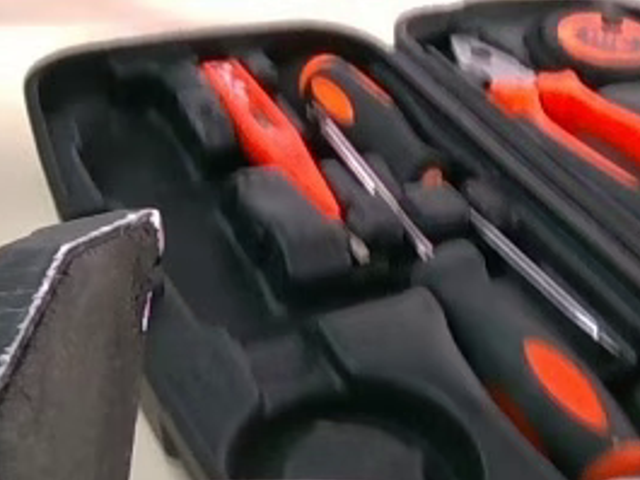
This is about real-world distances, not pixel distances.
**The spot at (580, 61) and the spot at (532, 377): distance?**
7.6 inches.

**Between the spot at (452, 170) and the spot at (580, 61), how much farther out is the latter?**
2.5 inches.

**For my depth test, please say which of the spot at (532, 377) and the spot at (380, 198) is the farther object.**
The spot at (380, 198).

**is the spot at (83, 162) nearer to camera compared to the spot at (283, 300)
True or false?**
False.

